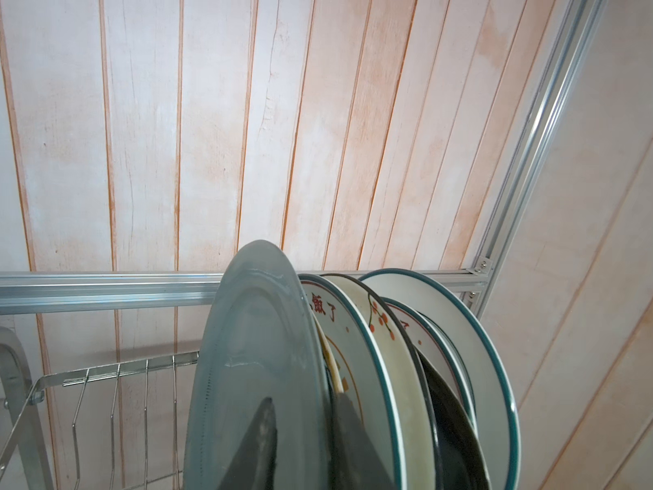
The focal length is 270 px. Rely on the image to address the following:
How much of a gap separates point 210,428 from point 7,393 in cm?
16.4

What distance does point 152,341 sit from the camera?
13.62 inches

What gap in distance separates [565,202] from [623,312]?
172 millimetres

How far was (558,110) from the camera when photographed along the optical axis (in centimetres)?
49.5

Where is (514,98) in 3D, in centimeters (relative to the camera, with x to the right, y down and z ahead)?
(31.5, -23.1, 49.7)

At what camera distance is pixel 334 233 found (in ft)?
1.401

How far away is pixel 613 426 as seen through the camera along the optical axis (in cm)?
43.5

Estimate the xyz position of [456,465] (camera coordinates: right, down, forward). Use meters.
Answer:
(0.062, 0.099, 0.135)

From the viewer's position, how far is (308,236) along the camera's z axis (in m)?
0.408

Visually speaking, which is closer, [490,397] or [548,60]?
[490,397]

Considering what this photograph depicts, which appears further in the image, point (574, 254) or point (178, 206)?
point (574, 254)

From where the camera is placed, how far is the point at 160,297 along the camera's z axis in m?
0.302

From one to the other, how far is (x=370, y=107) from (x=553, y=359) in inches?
19.65

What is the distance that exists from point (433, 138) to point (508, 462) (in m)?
0.405

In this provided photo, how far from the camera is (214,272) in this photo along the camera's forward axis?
13.56 inches

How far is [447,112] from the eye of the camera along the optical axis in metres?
0.448

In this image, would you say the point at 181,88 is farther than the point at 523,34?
No
